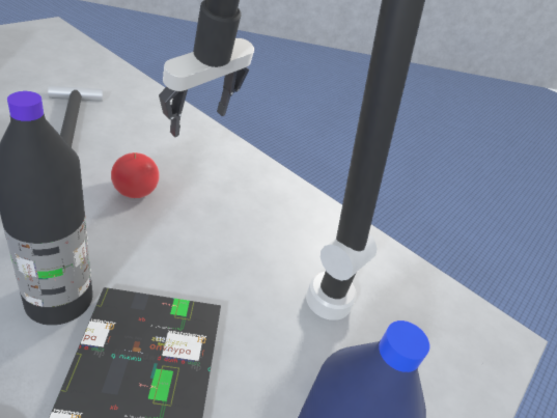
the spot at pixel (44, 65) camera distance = 43.6 in
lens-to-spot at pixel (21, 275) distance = 21.8 in
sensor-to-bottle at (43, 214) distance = 19.2 in
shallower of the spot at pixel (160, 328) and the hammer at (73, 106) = The spot at pixel (160, 328)
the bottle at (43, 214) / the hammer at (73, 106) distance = 21.5 in
